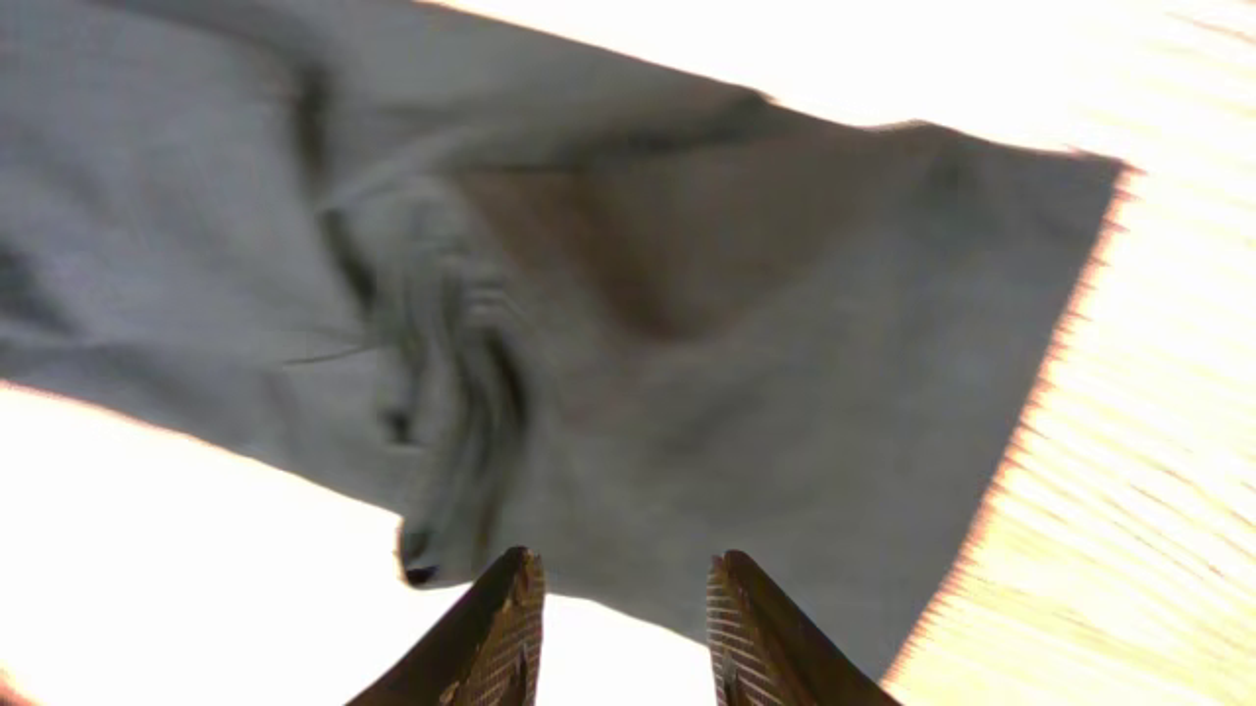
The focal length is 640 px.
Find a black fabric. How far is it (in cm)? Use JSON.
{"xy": [756, 295], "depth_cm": 19.7}
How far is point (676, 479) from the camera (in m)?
0.216
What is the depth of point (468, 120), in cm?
20.2
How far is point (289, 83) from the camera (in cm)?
20.4
